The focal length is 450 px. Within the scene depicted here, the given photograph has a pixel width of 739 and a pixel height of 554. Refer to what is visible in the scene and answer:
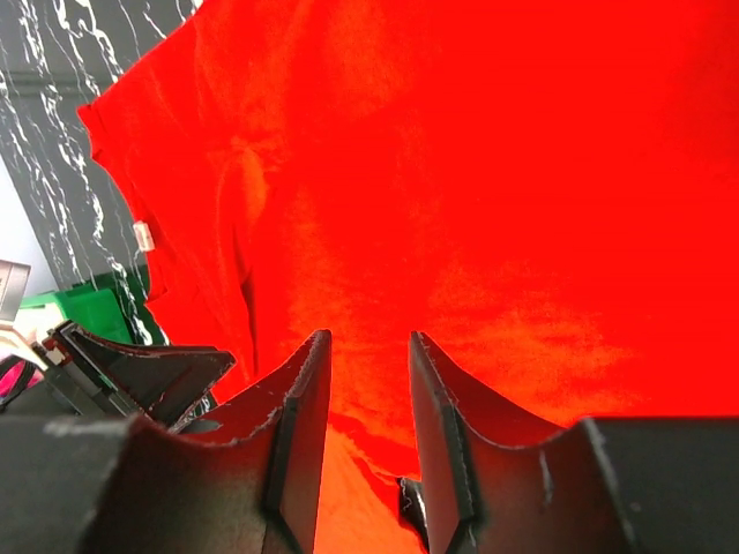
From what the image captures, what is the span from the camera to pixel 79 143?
0.472m

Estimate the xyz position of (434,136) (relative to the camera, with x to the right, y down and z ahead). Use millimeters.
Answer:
(30, -72, 222)

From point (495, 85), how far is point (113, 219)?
1.428 ft

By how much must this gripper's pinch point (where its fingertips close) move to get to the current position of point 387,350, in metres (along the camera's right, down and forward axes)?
(0.010, 0.025, 0.142)

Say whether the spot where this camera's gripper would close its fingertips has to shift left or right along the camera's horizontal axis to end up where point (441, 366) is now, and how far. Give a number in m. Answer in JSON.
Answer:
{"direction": "right", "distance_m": 0.018}

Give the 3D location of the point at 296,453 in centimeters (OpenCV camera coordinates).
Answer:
(-1.4, 3.2, 8.3)

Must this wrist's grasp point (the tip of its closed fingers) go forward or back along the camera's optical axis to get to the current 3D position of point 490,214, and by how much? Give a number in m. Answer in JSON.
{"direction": "forward", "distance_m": 0.069}

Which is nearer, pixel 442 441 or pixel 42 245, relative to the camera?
pixel 442 441

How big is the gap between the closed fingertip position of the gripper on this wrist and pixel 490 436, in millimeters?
86

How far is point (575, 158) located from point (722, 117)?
4.9 cm

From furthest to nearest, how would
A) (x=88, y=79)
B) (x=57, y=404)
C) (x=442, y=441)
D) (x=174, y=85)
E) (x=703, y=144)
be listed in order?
(x=88, y=79) → (x=174, y=85) → (x=57, y=404) → (x=703, y=144) → (x=442, y=441)

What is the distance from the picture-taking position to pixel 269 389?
0.095 meters

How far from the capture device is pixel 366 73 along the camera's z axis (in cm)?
23.3

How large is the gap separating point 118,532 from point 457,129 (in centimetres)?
21.0

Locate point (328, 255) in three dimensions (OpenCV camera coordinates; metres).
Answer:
(-0.030, -0.017, 0.294)

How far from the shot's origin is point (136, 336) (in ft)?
1.776

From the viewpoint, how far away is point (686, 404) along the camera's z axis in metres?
0.193

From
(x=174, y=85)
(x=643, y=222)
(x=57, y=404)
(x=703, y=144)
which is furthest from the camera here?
(x=174, y=85)

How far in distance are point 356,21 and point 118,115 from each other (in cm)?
26.8

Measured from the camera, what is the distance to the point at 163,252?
1.378 feet

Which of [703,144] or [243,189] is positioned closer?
[703,144]

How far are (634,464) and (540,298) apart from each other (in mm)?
196

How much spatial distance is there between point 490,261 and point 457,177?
0.147 feet

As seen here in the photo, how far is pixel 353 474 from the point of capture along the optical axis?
13.97 inches

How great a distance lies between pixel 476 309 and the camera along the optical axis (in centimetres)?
24.1

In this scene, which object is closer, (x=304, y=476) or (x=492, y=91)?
(x=304, y=476)

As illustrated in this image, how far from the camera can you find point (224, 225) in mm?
338
